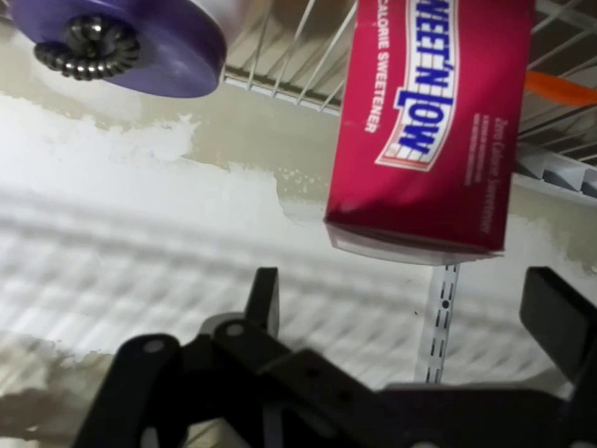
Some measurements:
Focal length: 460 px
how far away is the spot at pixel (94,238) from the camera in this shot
It's 44.0 cm away.

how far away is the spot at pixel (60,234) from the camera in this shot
It's 43.4 cm away.

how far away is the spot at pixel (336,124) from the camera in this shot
It's 49.6 cm away.

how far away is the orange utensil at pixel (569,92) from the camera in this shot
It's 31.4 cm away.

